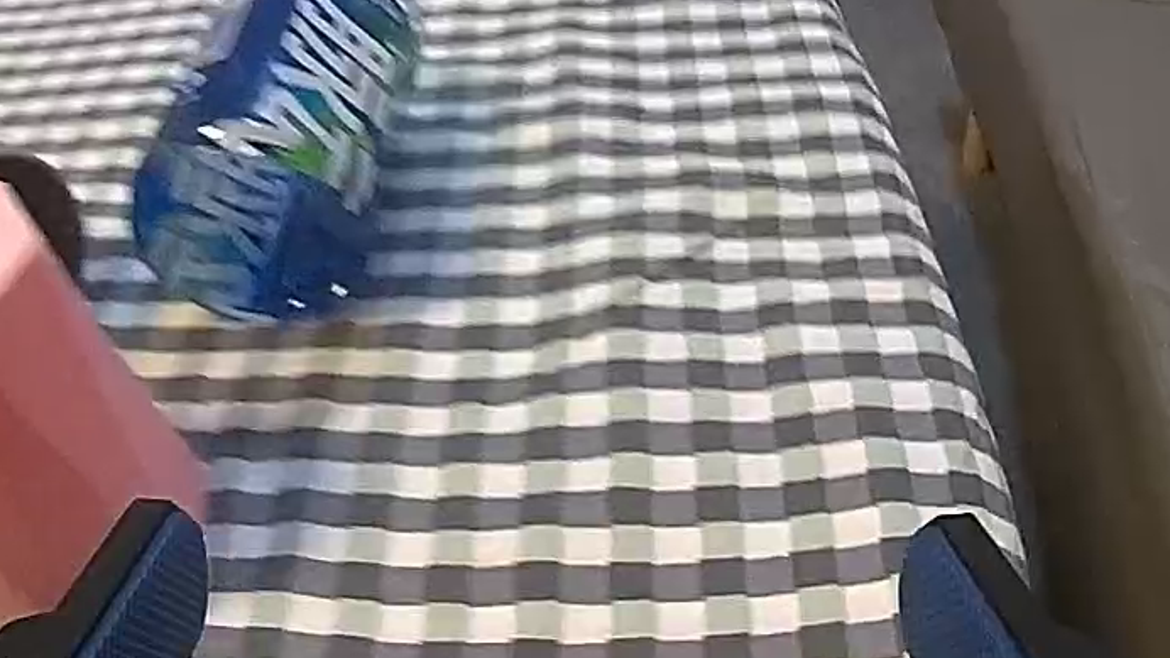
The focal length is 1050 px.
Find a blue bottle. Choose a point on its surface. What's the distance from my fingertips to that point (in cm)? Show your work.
Where the fingertips would meet: at (565, 524), depth ≈ 12.9 cm
Blue bottle: at (262, 164), depth ≈ 24.5 cm
Ahead = object depth - fingertip depth = 24.5 - 12.9 = 11.6 cm
Right of the fingertips ≈ -7.2 cm
Down from the fingertips ≈ -5.4 cm
Straight-line distance = √(ahead² + right² + down²) = √(11.6² + (-7.2)² + (-5.4)²) = 14.7 cm
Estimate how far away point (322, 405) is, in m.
0.263
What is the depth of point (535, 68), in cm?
36.8
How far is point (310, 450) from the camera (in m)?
0.251
